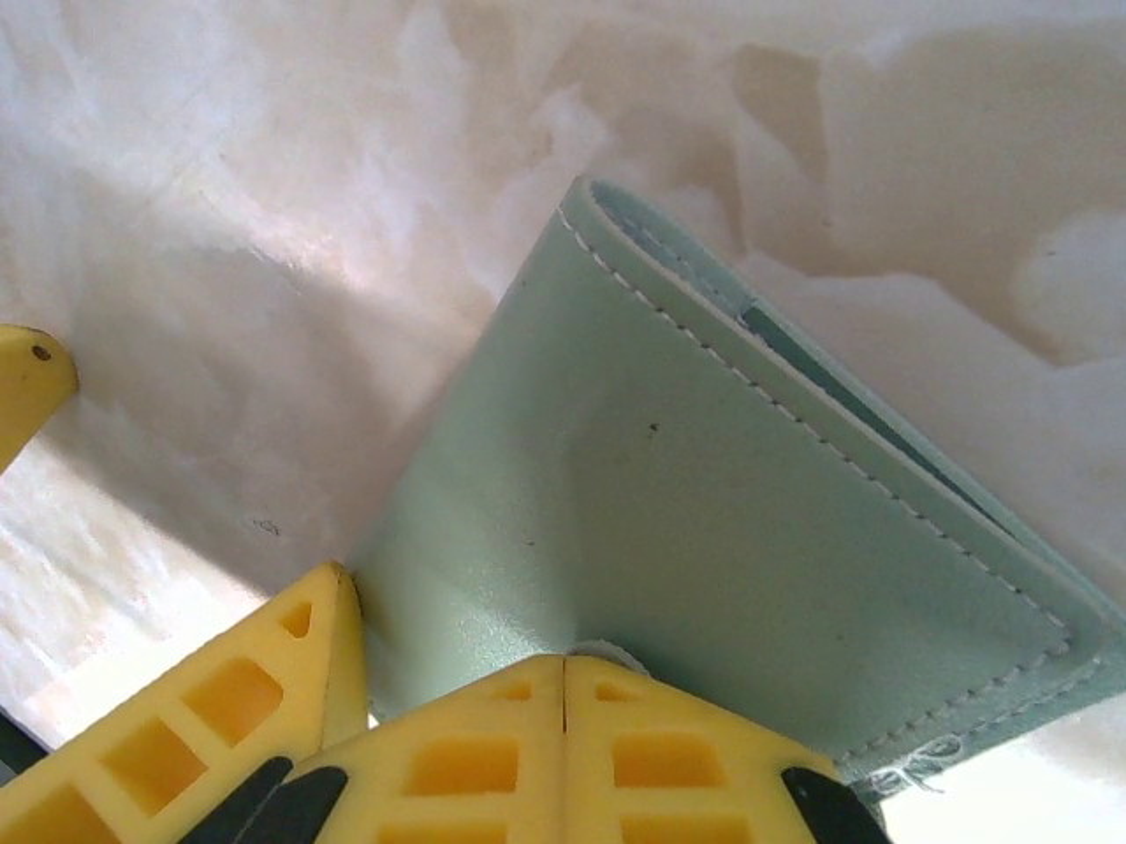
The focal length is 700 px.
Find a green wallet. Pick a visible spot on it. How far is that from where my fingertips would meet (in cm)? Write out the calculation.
Where the fingertips would meet: at (567, 690), depth ≈ 9.3 cm
Green wallet: at (651, 473), depth ≈ 8.0 cm
Ahead = object depth - fingertip depth = 8.0 - 9.3 = -1.3 cm
Right of the fingertips ≈ 1.0 cm
Down from the fingertips ≈ -3.0 cm
Total distance = sqrt(ahead^2 + right^2 + down^2) = sqrt((-1.3)^2 + 1.0^2 + (-3.0)^2) = 3.4 cm
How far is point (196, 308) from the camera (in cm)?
12.5
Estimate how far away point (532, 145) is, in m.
0.086
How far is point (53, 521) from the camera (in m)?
0.184
